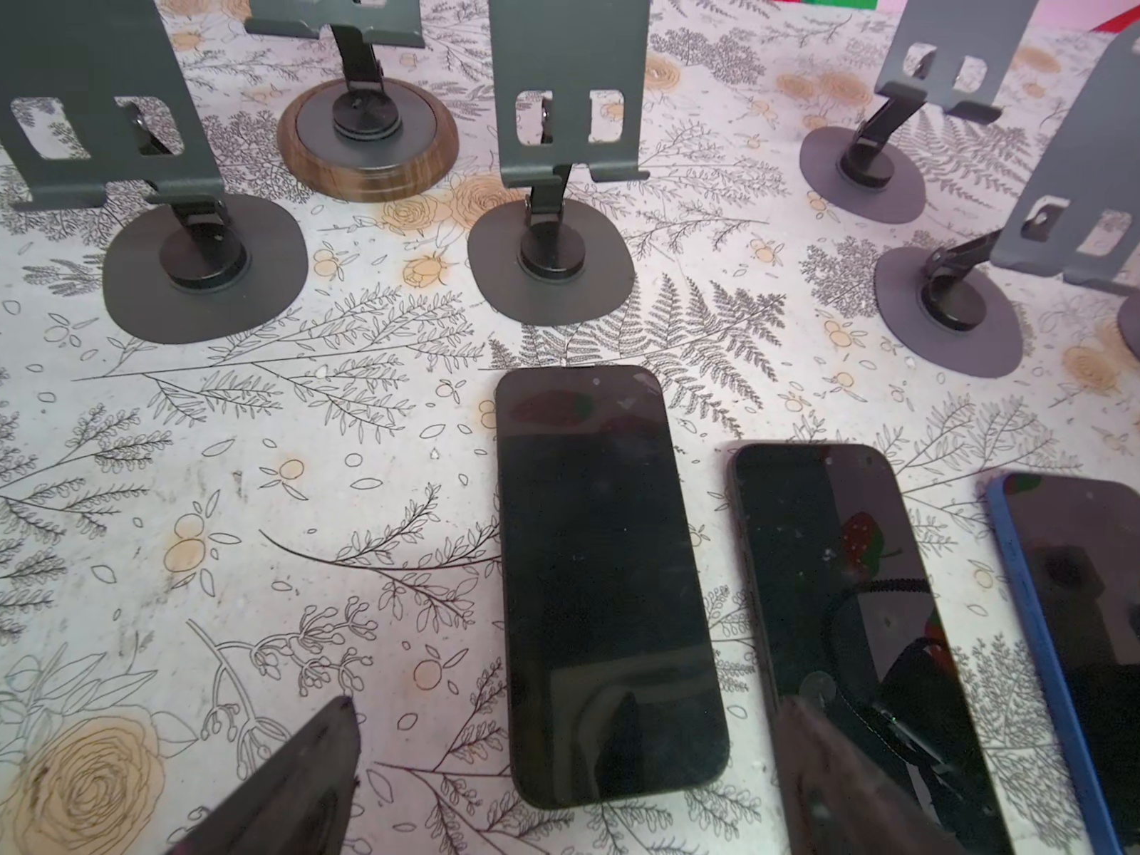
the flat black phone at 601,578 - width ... 71 millimetres
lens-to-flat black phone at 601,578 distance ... 173 millimetres
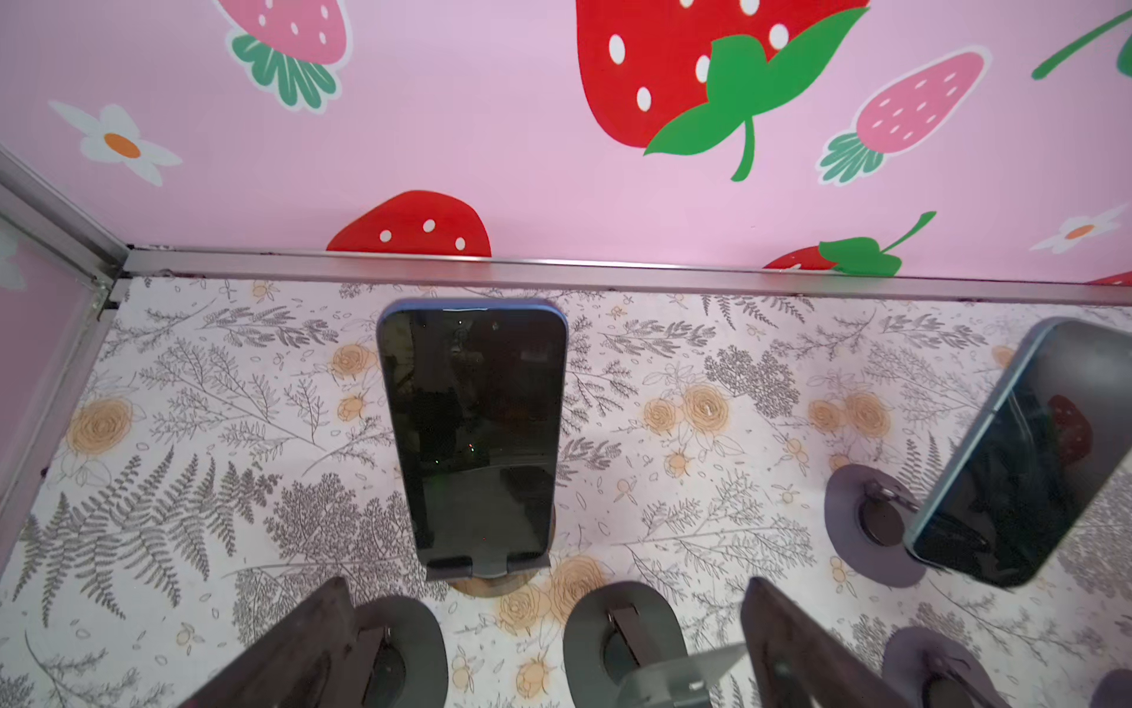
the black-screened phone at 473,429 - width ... 71 millimetres
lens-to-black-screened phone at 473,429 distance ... 171 millimetres
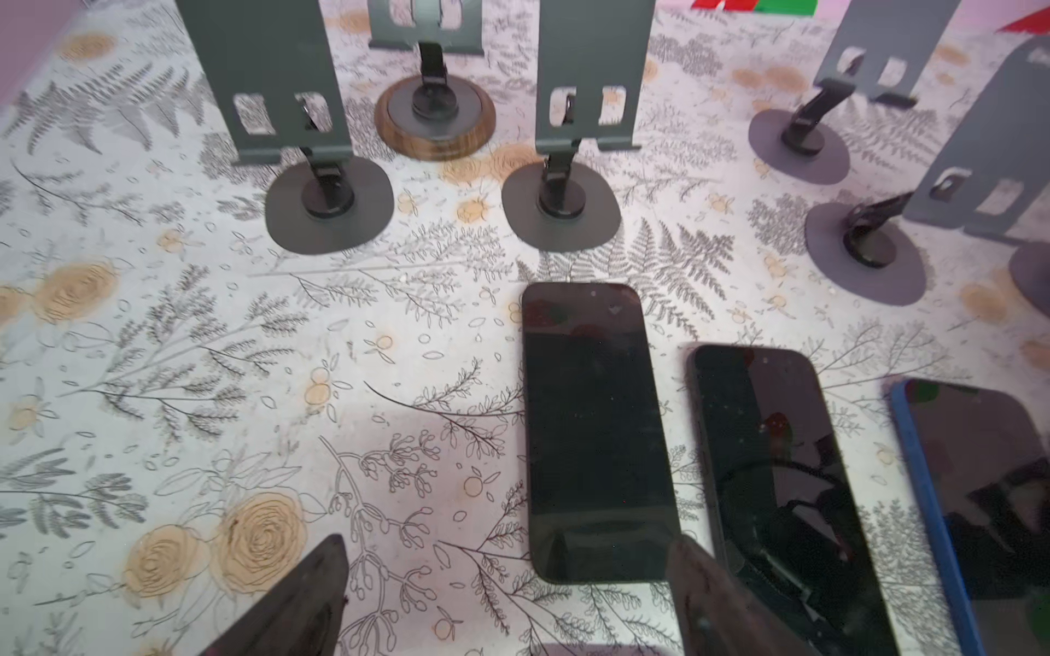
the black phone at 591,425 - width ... 72 millimetres
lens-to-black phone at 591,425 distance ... 190 millimetres
